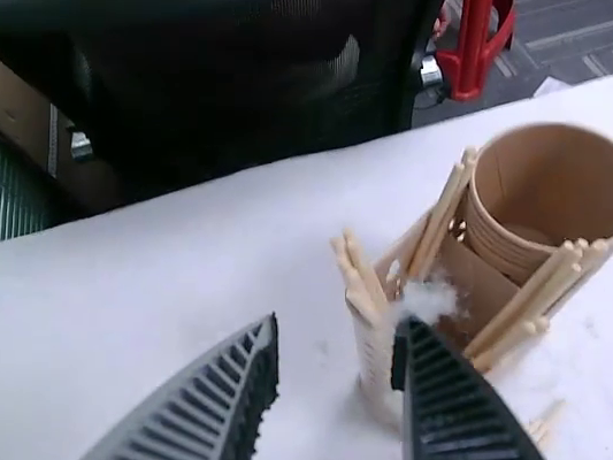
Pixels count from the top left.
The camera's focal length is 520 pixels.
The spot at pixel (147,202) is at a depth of 47.7 cm.
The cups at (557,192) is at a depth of 30.1 cm.
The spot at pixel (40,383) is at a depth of 39.6 cm.
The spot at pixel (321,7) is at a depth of 49.0 cm.
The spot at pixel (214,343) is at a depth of 39.6 cm.
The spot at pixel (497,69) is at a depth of 157.8 cm.
